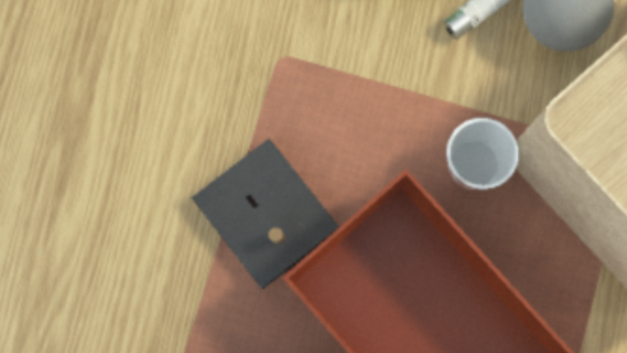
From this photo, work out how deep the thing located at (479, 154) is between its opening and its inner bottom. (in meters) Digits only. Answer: 0.05
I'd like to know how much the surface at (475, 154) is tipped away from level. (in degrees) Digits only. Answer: 1
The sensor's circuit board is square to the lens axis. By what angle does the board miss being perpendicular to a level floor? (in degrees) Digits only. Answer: 81
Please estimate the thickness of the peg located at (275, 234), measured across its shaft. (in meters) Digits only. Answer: 0.01
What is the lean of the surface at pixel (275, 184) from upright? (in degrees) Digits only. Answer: 90
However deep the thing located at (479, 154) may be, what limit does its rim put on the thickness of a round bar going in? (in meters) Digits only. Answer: 0.05
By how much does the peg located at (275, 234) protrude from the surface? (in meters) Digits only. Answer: 0.02
